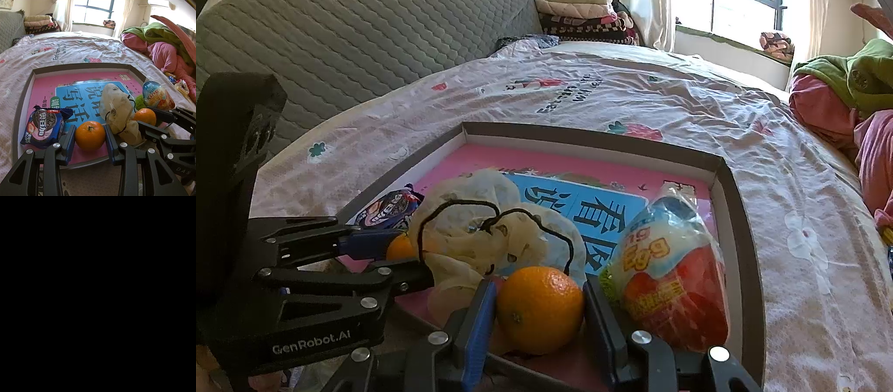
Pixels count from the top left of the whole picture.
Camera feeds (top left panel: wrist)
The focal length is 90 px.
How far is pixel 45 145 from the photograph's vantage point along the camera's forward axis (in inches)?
3.39

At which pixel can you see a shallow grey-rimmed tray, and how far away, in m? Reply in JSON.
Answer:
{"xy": [21, 96], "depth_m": 0.123}

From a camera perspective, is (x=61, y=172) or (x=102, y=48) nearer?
(x=61, y=172)

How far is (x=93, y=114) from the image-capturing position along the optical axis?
0.510ft

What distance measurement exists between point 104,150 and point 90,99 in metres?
0.100

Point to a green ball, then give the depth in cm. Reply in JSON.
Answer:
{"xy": [140, 101], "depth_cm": 17.1}

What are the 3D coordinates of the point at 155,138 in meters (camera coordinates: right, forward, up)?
(0.070, 0.088, -0.047)

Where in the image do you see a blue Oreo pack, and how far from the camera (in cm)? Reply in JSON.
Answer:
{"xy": [44, 128], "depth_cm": 9.7}

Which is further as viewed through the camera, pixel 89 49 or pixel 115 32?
pixel 115 32

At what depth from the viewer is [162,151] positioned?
6.7cm

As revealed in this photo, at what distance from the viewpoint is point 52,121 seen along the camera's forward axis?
106 millimetres

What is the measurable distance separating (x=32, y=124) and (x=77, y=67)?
0.188m

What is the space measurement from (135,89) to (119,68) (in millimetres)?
93

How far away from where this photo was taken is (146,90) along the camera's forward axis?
15.6 centimetres

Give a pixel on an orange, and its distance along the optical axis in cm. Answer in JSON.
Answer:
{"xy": [90, 137], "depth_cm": 9.2}

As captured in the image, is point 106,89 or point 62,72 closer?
point 106,89

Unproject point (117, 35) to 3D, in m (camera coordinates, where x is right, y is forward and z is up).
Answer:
(0.630, 2.312, 1.896)

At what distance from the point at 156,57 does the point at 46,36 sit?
1124 millimetres

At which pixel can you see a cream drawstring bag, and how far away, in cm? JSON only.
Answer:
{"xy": [117, 108], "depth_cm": 9.7}

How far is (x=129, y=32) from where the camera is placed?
75.4 cm

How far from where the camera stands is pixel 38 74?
202mm

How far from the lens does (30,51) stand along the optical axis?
33.5cm
